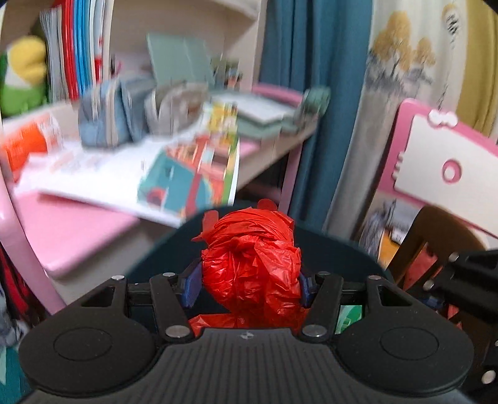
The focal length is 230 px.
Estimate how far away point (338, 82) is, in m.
0.851
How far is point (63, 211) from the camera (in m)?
0.203
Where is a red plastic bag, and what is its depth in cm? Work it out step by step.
Position in the image: (251, 260)
Edges: (202, 268), (300, 263)
Span in the image = sqrt((300 - 202)^2 + (268 - 263)^2) = 98 px
Actual span: about 5.4 cm
Depth = focal length * actual span / span in the image = 230 * 5.4 / 98 = 12.7 cm
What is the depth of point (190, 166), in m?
0.284
